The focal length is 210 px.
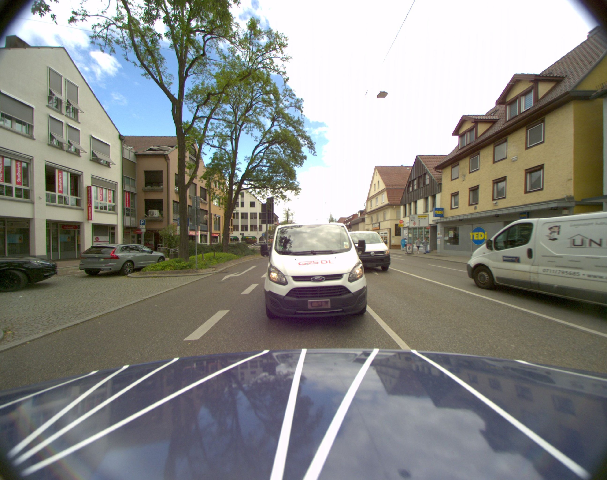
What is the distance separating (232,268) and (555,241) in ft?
44.2

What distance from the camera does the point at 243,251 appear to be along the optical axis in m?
21.2

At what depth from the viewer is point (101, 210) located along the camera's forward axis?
20.6 meters

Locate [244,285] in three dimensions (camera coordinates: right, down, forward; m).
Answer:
(-2.38, 1.68, 8.42)

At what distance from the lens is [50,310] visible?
228 inches

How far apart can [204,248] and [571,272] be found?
810 inches

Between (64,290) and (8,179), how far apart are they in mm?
13348

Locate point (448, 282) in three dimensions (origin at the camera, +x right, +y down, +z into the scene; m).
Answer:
(5.21, 1.45, 7.75)

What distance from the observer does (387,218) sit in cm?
3525

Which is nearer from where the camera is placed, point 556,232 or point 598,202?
point 556,232

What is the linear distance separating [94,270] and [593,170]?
1002 inches

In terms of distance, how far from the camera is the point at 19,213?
13.3m

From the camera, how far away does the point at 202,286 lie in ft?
28.1

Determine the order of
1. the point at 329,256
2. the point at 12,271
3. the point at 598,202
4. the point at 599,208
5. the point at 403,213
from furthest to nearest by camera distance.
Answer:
the point at 403,213 > the point at 599,208 > the point at 598,202 > the point at 12,271 > the point at 329,256

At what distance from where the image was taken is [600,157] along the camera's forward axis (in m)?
10.9

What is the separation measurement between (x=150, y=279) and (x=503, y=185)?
885 inches

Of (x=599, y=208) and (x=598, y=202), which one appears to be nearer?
(x=598, y=202)

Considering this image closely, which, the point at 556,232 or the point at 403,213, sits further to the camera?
the point at 403,213

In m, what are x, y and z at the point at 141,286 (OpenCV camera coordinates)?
(-6.50, 1.77, 8.48)

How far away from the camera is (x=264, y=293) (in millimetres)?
3774

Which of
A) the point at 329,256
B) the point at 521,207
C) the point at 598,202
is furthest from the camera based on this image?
the point at 521,207

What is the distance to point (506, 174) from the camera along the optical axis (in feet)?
47.9

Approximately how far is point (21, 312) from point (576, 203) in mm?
22306
